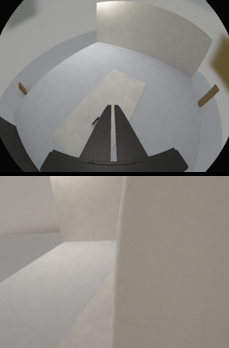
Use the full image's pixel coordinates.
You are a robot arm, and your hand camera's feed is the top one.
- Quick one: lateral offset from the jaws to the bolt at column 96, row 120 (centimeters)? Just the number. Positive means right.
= -6.2
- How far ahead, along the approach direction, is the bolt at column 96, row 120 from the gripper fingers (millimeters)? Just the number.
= 87
